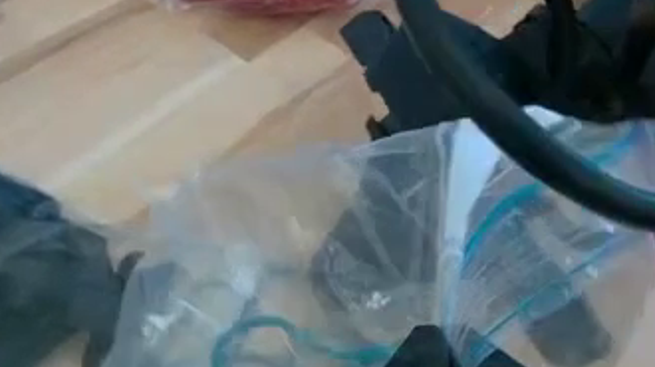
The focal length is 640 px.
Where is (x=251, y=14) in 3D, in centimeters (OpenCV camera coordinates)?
(-4.8, -10.6, 42.2)

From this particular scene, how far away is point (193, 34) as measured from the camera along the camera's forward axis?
0.40m

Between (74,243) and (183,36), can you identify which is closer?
(74,243)

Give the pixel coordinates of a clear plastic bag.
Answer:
[322,302]

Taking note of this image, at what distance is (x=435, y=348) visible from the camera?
0.297 feet

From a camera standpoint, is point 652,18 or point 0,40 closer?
point 652,18

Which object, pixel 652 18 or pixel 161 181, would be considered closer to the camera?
pixel 652 18

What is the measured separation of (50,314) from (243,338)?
0.07 m

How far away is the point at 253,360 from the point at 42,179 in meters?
0.14

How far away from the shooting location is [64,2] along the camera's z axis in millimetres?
398

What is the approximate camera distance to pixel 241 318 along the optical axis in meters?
0.26

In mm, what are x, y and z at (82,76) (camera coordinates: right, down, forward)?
(-133, -57, 364)

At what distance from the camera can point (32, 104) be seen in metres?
0.35

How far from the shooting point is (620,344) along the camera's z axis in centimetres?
30.7

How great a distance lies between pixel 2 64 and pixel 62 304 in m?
0.17

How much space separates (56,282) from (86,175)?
8.6 cm

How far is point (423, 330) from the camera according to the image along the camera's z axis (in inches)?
3.93

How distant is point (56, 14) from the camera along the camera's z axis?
1.283 ft
